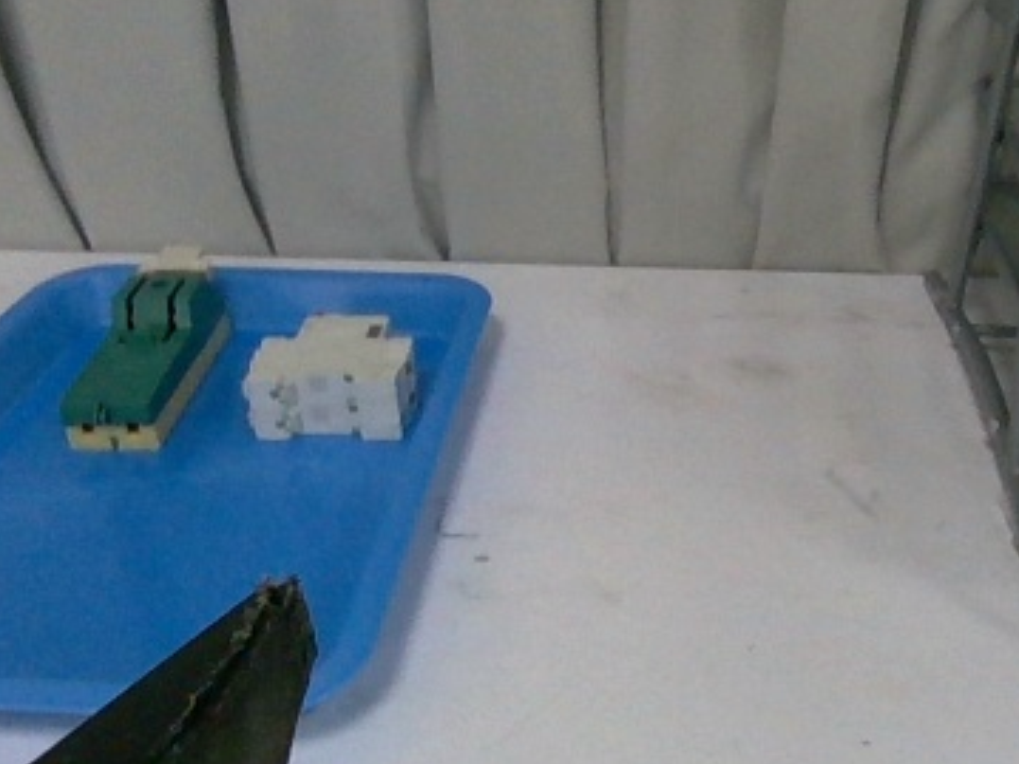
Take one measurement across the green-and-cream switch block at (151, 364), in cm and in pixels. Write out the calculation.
Physical size ≈ 5.2 cm
Edge pixels: (106, 340), (196, 388)
Size in pixels = √((196 - 106)² + (388 - 340)²) = 102 px
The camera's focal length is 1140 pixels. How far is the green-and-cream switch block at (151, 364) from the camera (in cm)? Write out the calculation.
Depth = focal length × physical size / size in pixels = 1140 × 5.2 / 102 = 58.1 cm
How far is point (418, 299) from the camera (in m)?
0.660
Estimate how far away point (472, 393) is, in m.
0.614
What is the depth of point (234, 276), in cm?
66.3
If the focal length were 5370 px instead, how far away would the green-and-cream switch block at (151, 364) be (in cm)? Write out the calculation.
Depth = focal length × physical size / size in pixels = 5370 × 5.2 / 102 = 273.8 cm
